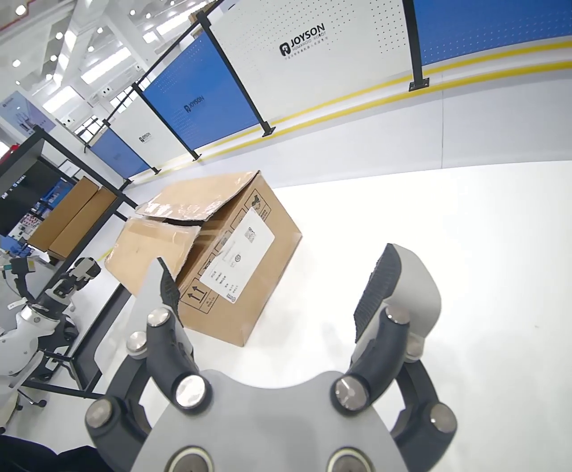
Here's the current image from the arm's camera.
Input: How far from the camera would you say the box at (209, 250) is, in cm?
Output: 28.0 cm.
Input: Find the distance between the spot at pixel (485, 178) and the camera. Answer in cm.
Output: 30.5 cm.
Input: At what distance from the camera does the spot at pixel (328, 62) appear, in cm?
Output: 174.4 cm.
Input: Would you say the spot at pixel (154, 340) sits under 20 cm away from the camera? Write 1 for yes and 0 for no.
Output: 1
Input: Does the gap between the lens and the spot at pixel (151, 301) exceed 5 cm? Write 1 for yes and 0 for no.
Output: 1
